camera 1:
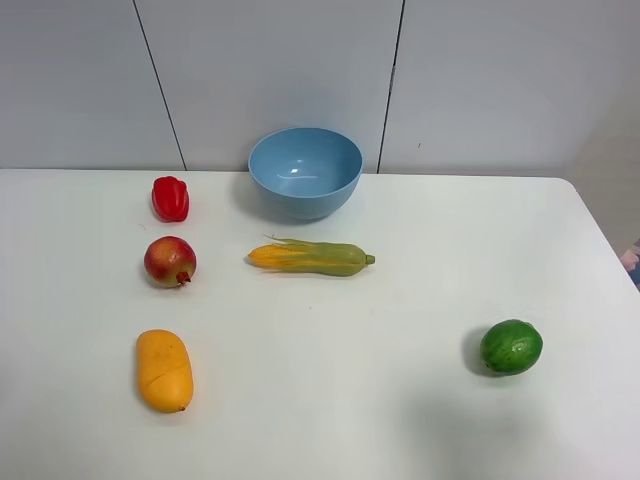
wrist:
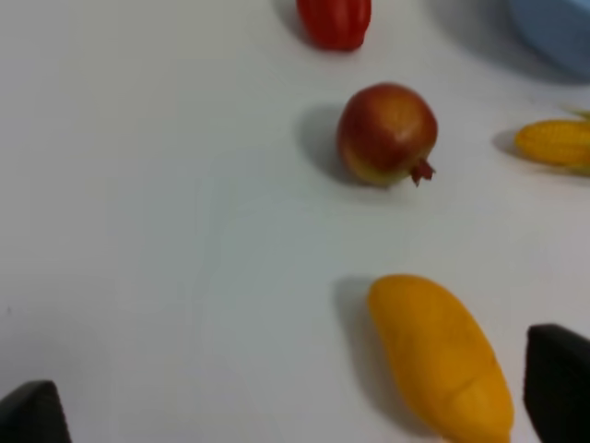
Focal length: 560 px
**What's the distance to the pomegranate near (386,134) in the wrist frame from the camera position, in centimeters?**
Roughly 37.0 centimeters from the viewpoint.

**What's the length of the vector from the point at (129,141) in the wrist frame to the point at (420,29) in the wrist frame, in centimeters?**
They're about 29.7 centimeters apart.

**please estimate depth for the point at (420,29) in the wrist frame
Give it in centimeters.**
Around 54.1 centimeters.

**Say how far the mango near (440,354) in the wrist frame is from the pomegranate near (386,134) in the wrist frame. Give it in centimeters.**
Somewhere around 14.8 centimeters.

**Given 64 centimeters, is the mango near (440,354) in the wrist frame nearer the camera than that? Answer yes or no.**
yes

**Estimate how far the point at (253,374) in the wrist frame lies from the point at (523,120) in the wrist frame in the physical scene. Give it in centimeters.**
31.7 centimeters

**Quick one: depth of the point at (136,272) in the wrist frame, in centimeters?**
The camera is 37.3 centimeters from the point at (136,272) in the wrist frame.

